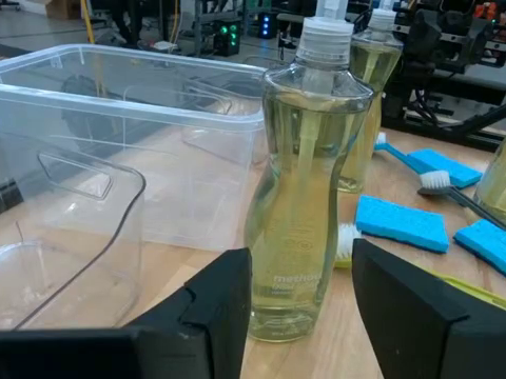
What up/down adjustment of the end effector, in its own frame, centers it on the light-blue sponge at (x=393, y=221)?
Down 111 mm
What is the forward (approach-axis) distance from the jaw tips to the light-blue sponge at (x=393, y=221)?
266 mm
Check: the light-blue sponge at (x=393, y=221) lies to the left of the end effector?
No
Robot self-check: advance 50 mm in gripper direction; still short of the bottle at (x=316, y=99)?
Yes
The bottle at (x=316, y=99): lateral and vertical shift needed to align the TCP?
Right 15 mm, then up 41 mm
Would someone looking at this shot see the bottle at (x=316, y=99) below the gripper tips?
No
